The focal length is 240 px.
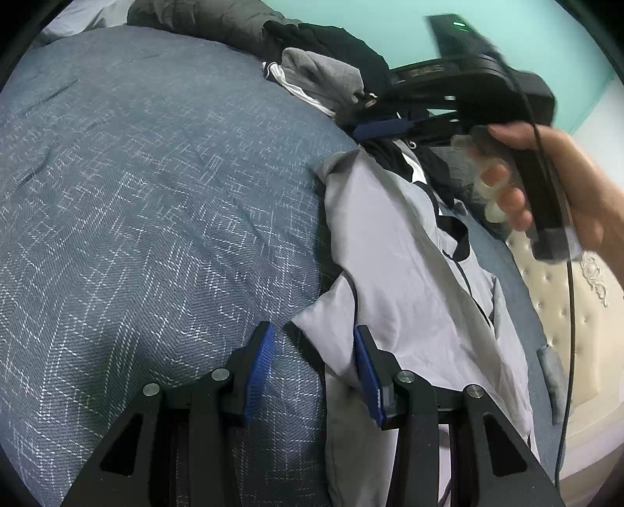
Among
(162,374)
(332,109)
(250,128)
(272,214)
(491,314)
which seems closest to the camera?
(162,374)

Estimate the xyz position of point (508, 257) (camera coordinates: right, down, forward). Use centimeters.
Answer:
(95.5, -3.1, 87.6)

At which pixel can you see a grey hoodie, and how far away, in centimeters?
(320, 72), 36.9 centimeters

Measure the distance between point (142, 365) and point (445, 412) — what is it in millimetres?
114

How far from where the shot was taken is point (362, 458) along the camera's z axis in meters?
0.092

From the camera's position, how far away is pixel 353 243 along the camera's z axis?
16.1cm

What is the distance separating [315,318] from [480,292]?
0.377m

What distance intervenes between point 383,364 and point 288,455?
6.1 cm

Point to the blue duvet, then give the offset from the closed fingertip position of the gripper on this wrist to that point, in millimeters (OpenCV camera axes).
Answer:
(156, 195), offset (-92, -76, -13)

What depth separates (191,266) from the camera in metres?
0.109

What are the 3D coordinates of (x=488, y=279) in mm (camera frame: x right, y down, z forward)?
(397, 35, 435)

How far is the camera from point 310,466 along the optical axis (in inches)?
3.30

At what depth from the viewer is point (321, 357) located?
0.381 feet

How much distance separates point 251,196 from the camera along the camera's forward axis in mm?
164

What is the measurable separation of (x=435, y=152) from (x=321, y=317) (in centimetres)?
80.9

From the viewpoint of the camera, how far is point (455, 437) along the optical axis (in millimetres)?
54

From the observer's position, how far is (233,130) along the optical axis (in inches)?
8.10

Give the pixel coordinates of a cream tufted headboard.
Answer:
(566, 320)

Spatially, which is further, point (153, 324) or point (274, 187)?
point (274, 187)

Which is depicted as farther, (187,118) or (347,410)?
(187,118)
